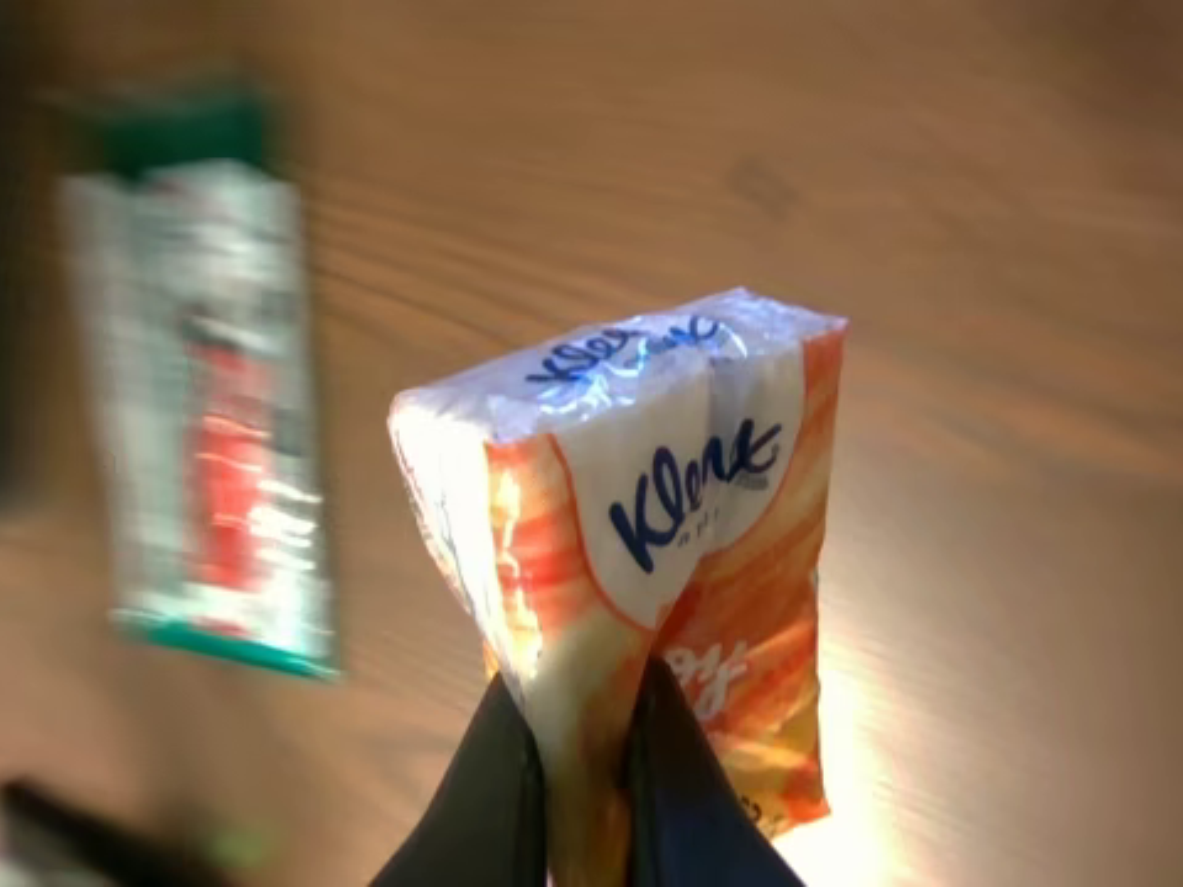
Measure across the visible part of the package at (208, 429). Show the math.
Physical size: about 28.3 cm
Opposite edges: (167, 98), (237, 658)
Size in the image = sqrt((237 - 167)^2 + (658 - 98)^2) = 564 px
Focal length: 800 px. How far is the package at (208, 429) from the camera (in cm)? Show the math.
Distance from the camera = focal length * physical size / size in the image = 800 * 28.3 / 564 = 40.1 cm
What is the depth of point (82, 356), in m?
0.430
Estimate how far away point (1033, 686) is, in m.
0.276
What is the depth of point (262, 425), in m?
0.388
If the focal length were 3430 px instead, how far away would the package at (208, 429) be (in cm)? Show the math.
Distance from the camera = focal length * physical size / size in the image = 3430 * 28.3 / 564 = 172.1 cm
